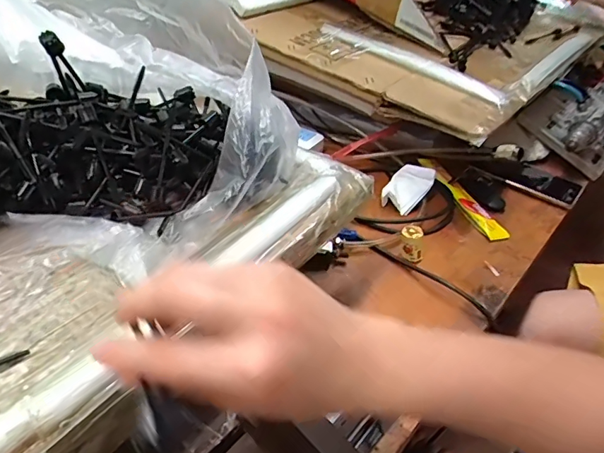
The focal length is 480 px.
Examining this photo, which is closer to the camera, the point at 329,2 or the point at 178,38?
the point at 178,38

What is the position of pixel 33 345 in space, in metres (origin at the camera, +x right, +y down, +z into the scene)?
(-0.167, 0.074, 0.298)

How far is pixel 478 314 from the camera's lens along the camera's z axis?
52.2 centimetres

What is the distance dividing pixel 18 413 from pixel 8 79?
0.29m

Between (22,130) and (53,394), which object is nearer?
(53,394)

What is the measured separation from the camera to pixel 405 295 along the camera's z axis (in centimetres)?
54.6

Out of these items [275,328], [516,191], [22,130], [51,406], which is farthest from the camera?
[516,191]

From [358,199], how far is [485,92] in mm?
355

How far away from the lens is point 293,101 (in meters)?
0.83

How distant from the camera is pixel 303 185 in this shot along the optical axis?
1.442 ft

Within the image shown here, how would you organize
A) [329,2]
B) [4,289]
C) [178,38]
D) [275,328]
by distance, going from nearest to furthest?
1. [275,328]
2. [4,289]
3. [178,38]
4. [329,2]

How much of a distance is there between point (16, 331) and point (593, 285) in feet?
2.61

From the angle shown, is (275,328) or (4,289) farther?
(4,289)

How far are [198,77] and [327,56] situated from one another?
35.0 centimetres

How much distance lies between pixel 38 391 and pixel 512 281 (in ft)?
1.69

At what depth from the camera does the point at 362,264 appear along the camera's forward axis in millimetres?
577

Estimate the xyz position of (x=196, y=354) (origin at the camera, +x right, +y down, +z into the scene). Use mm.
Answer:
(-44, 54, 200)

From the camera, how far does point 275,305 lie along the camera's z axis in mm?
211

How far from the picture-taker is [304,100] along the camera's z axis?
0.84 metres

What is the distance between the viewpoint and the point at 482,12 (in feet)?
2.92

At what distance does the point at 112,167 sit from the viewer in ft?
1.36

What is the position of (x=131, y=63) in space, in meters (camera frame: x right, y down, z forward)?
(-0.168, -0.161, 0.473)

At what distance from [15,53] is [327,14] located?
616 millimetres
